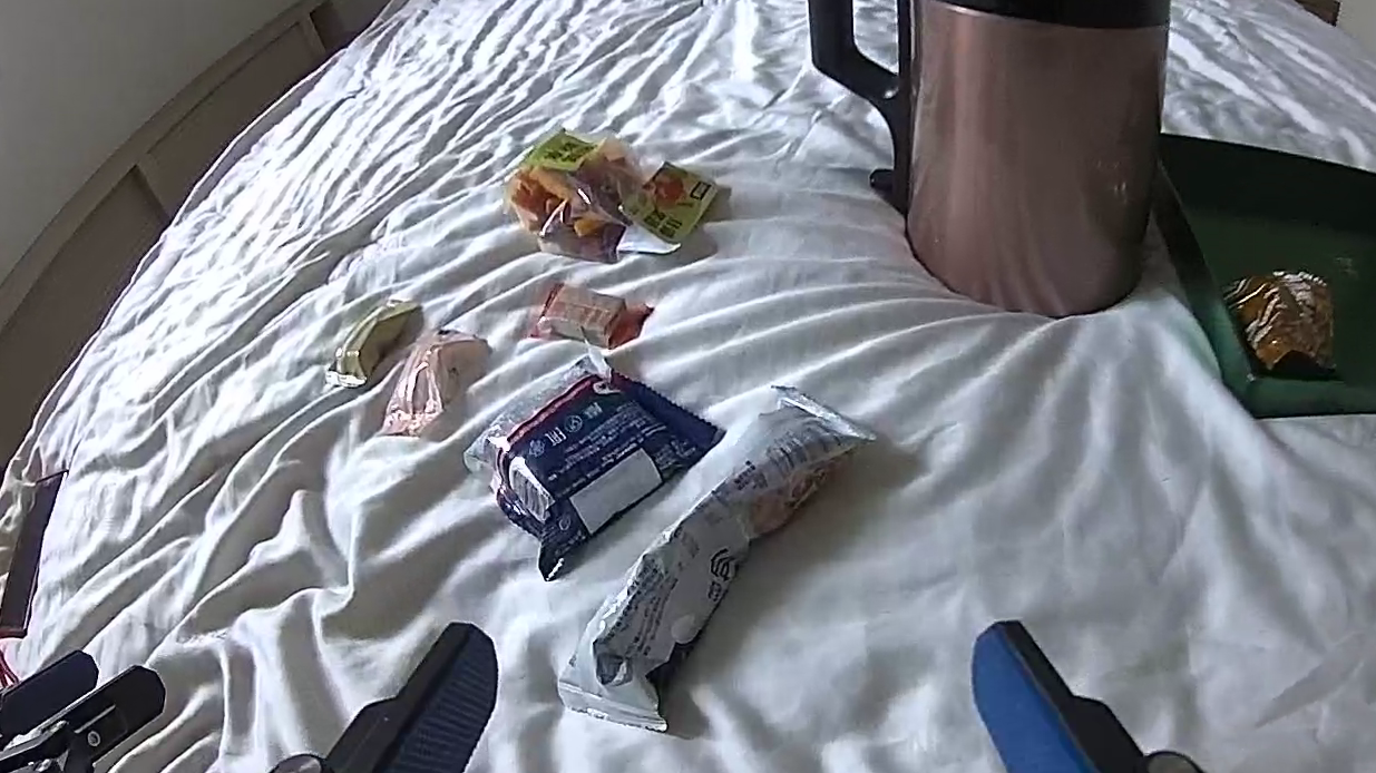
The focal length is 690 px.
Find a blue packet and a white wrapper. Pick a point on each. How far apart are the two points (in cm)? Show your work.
Blue packet: pixel (591, 443), depth ~ 28.4 cm
White wrapper: pixel (796, 443), depth ~ 24.9 cm
Offset in the image plane ~ 8.2 cm
Depth offset = 28.4 - 24.9 = 3.5 cm
Straight-line distance = sqrt(offset in the image plane**2 + depth offset**2) = sqrt(8.2**2 + 3.5**2) = 8.9 cm
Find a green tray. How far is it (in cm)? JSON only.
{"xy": [1241, 222], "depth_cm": 34.0}
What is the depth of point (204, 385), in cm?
37.6
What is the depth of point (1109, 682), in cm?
20.2
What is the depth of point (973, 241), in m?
0.330
